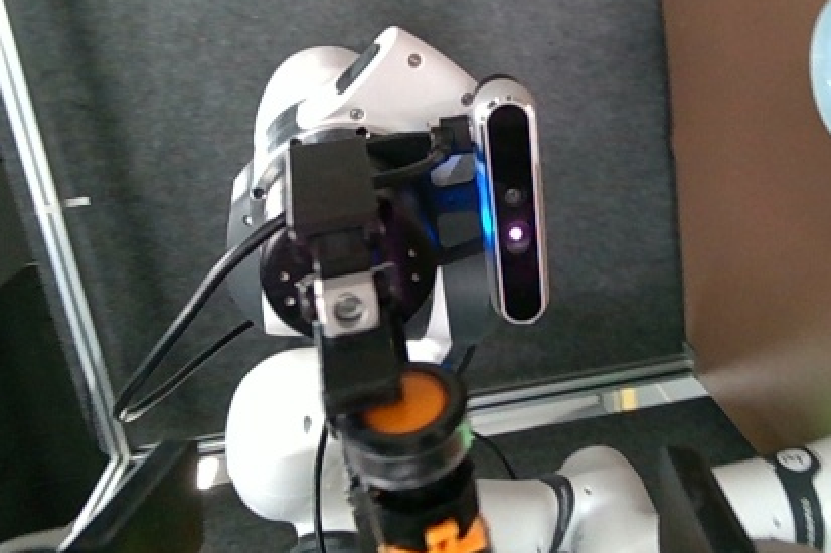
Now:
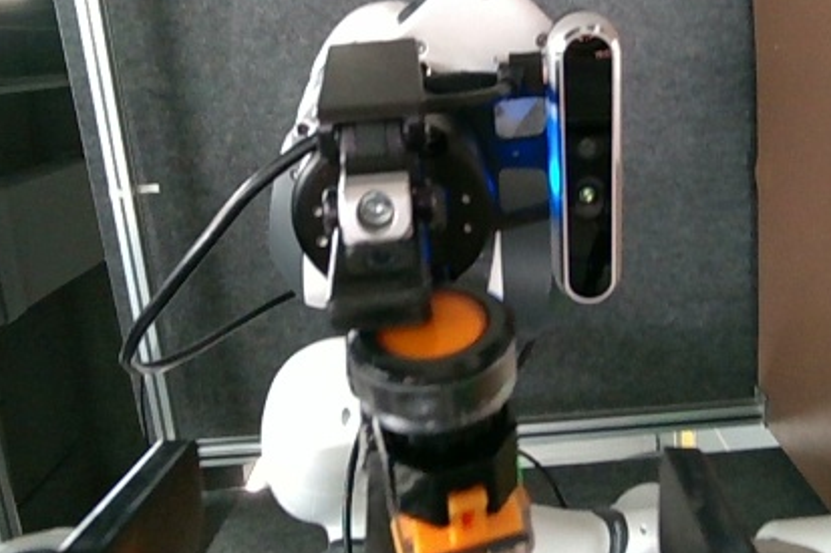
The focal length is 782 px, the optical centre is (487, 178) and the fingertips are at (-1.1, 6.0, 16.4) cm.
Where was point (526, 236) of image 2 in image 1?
[463, 263]
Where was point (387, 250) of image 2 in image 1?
[360, 340]
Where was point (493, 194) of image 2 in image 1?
[434, 238]
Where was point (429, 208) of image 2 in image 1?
[390, 294]
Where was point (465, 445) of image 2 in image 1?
[437, 491]
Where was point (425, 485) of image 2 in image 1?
[408, 524]
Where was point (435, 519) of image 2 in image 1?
[417, 548]
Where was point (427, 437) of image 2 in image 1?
[407, 490]
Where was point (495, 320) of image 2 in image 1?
[453, 392]
